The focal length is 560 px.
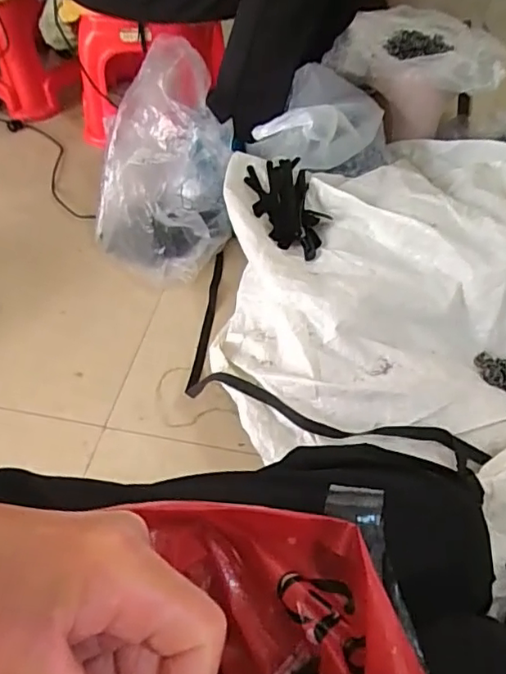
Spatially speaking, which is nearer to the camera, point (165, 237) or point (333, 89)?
point (165, 237)

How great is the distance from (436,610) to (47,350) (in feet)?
2.311

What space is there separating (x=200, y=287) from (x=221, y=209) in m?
0.138

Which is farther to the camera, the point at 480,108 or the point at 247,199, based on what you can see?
the point at 480,108

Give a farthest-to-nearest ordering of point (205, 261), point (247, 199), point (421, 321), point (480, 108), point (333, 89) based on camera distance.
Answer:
1. point (480, 108)
2. point (333, 89)
3. point (205, 261)
4. point (247, 199)
5. point (421, 321)

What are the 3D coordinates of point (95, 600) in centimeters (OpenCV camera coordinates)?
(-4.6, 7.6, 17.2)

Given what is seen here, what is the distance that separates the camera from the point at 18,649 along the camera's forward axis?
6.45 inches

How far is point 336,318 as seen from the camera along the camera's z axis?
668 mm

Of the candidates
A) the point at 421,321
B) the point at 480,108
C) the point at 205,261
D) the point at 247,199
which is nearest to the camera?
the point at 421,321

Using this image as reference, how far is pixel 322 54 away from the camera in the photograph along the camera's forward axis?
42.03 inches

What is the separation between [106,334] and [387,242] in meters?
0.455

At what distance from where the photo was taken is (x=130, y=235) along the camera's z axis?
89.9cm

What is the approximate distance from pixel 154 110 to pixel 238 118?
13.8 centimetres

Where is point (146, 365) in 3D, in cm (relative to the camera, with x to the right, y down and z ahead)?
(-16.8, 4.4, 90.1)

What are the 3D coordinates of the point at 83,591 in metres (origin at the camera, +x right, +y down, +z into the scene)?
(-0.049, 0.073, 0.170)

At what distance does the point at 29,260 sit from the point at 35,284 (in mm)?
63

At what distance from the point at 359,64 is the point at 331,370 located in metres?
0.680

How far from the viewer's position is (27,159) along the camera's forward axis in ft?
3.908

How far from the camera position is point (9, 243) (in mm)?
1045

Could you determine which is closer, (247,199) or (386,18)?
(247,199)

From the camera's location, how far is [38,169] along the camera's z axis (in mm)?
1172

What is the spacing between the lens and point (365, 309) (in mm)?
668

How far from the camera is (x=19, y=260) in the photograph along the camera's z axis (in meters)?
1.020
